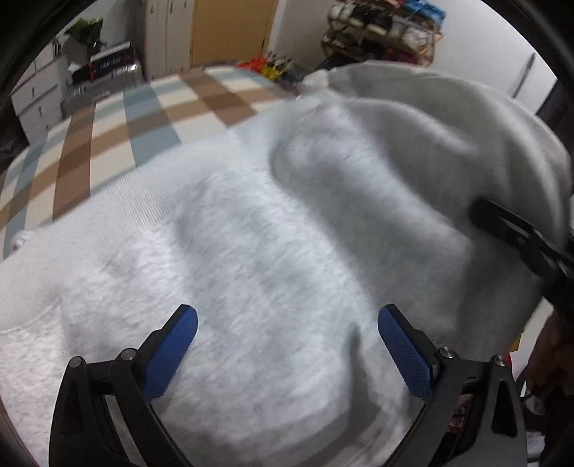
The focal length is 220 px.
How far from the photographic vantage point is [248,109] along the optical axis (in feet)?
0.99

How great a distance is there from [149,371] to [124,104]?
44.2cm

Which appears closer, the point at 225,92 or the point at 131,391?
the point at 131,391

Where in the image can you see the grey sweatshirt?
(272, 259)

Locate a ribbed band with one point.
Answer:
(143, 200)

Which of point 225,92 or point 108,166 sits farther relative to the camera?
point 225,92

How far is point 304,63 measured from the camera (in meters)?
1.29

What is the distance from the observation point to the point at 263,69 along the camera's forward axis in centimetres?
112.4

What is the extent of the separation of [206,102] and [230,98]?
0.144 ft

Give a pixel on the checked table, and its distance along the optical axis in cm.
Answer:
[118,121], 23.3 cm

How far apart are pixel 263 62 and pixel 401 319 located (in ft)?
5.72

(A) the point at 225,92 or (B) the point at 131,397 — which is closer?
(B) the point at 131,397

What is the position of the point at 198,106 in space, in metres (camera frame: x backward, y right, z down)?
(-0.284, -0.145, -0.229)

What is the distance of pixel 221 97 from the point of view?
308 millimetres

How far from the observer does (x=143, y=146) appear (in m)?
0.22

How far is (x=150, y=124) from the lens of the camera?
24.3cm

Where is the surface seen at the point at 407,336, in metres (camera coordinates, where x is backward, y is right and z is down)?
(-0.080, 0.053, 0.039)

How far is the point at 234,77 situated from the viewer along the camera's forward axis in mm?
359

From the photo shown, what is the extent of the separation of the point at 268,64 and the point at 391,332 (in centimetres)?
171.1

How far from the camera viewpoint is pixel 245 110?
11.81 inches
